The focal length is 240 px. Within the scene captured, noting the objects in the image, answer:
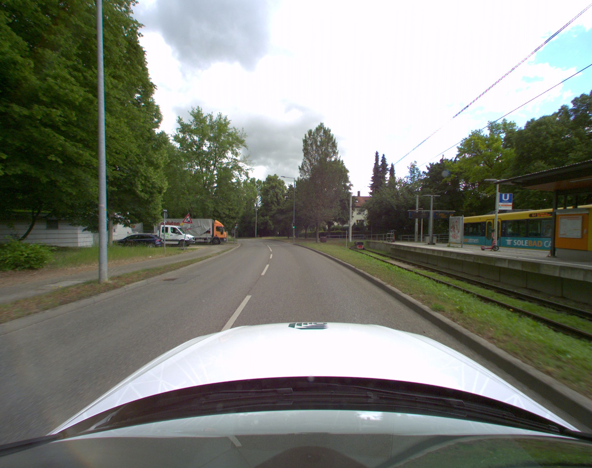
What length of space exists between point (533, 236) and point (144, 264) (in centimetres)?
2220

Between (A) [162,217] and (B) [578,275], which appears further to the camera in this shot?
(A) [162,217]

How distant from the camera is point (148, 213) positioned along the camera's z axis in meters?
16.2

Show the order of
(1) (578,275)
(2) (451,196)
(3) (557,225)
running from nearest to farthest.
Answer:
(1) (578,275) → (3) (557,225) → (2) (451,196)

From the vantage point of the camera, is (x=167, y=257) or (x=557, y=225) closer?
(x=557, y=225)

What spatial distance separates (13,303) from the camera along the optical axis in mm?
4959

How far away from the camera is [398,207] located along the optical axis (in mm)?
36844

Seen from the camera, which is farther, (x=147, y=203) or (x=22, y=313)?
(x=147, y=203)

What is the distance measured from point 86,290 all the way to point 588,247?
1615cm

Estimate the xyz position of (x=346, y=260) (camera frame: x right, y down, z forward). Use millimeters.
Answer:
(2441, 1260, 11198)

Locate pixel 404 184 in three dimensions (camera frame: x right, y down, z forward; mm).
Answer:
(18260, -8191, 39123)

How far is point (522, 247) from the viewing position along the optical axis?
1506 cm

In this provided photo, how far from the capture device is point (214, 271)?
10205mm

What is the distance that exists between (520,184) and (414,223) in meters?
29.1

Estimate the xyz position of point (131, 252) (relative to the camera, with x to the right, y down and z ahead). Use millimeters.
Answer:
(-8991, 976, 13332)

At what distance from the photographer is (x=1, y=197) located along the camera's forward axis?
1402 centimetres

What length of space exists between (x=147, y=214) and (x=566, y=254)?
75.1ft

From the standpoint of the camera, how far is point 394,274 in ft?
23.8

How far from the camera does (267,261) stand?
1351 centimetres

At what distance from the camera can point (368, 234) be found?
41.4 metres

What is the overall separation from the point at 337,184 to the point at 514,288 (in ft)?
73.5

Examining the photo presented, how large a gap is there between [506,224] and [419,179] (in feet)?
86.1

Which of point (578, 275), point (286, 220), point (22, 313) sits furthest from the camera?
point (286, 220)
